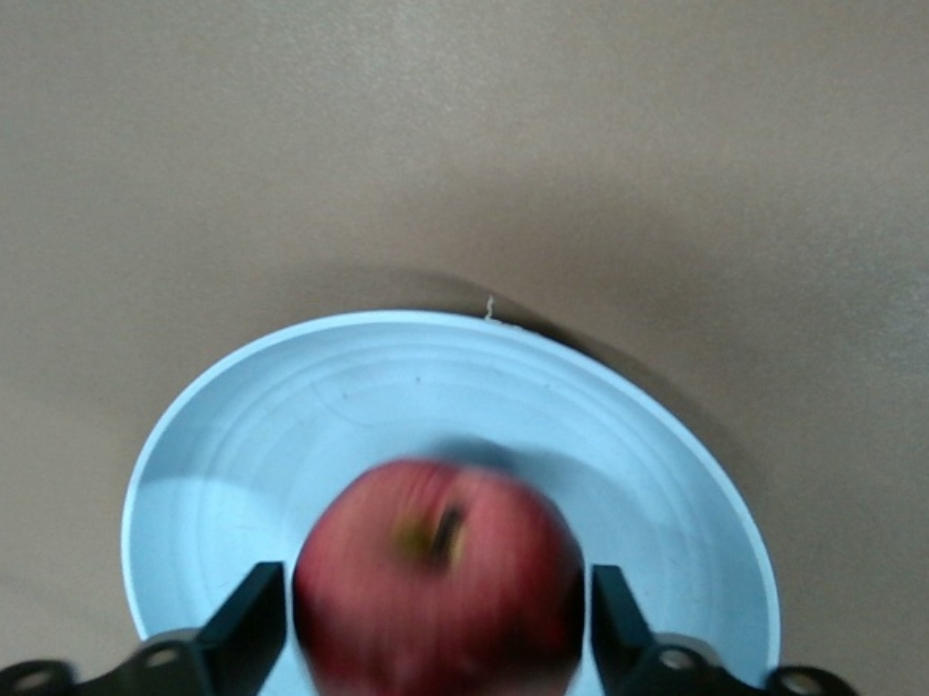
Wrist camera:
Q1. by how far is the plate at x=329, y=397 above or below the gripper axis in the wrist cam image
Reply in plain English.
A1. Shift 54 millimeters up to line up.

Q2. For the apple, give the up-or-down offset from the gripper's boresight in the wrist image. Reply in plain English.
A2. About 22 millimeters up.

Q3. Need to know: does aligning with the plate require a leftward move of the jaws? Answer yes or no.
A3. yes

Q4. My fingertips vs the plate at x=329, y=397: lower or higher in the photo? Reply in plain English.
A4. In the photo, the fingertips appear lower than the plate at x=329, y=397.

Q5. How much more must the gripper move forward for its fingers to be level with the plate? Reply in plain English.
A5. 25 millimeters.

